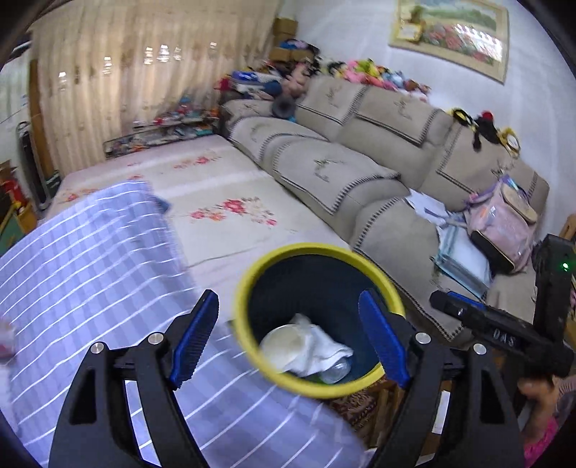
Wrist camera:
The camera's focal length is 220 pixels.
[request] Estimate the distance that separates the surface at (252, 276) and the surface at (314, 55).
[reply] Around 242.8 cm
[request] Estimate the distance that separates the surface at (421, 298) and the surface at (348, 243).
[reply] Around 44.5 cm
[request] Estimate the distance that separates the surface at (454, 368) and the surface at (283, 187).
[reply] Around 140.2 cm
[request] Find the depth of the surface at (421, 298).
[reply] Around 70.2 cm
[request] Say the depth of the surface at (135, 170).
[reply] Around 140.9 cm
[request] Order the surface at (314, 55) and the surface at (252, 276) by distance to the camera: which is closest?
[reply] The surface at (252, 276)
